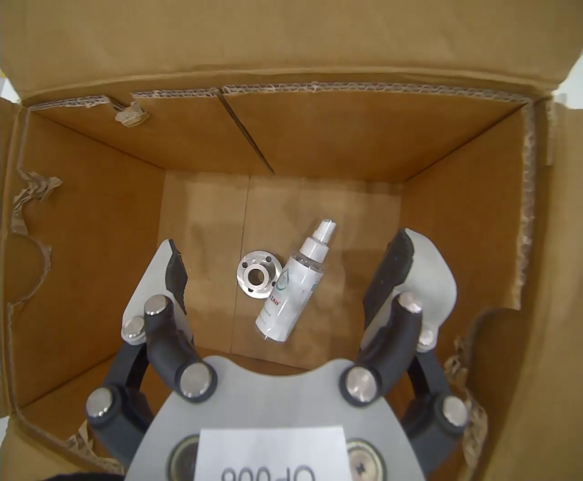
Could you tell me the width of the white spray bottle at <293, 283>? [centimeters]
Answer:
roughly 3.7 cm
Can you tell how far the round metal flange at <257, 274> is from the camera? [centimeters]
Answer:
roughly 25.1 cm
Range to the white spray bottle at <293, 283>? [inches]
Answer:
roughly 8.2 in
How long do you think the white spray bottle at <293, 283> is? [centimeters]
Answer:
roughly 13.3 cm
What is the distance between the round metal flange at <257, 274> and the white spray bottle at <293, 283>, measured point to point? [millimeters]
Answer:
roughly 58 mm
